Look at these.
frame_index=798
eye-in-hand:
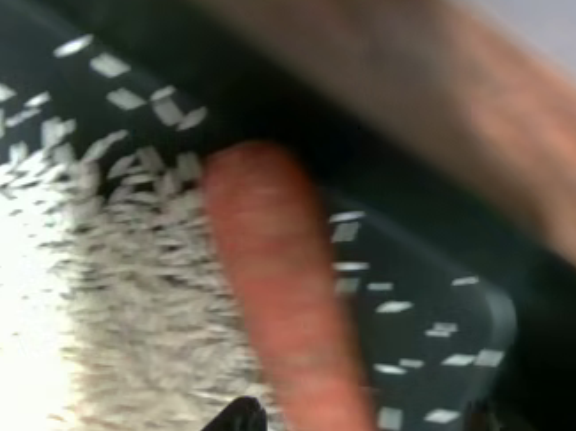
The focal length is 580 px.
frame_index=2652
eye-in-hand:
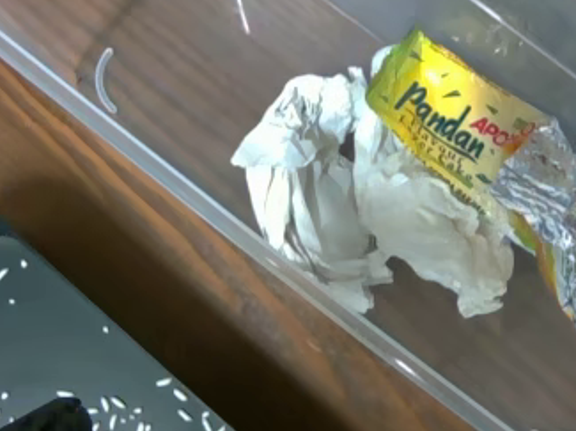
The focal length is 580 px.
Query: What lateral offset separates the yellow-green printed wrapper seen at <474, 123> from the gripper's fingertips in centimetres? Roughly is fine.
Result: Right by 5 centimeters
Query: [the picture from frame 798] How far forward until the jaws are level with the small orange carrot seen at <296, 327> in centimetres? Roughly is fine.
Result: 4 centimeters
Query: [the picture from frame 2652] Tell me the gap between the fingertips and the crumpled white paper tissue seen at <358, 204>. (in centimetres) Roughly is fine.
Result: 15 centimeters
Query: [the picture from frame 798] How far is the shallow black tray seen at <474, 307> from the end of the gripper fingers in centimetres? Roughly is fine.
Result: 10 centimeters
